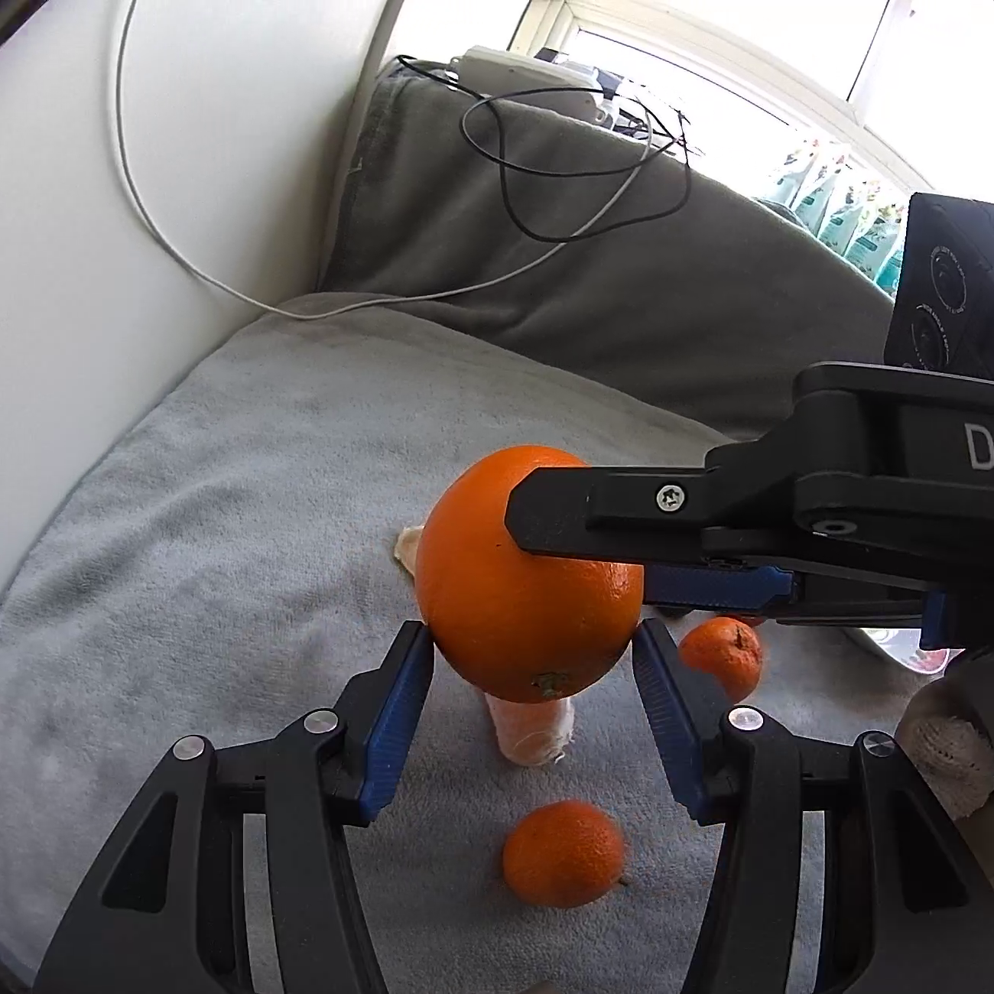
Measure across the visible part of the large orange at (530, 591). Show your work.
Actual size ~ 6.4 cm
Endpoints: (465, 472), (584, 687)
Size in pixels = sqrt((584 - 465)**2 + (687 - 472)**2) = 246 px
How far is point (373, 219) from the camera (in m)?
0.311
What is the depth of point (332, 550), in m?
0.183
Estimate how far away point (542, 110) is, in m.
0.262
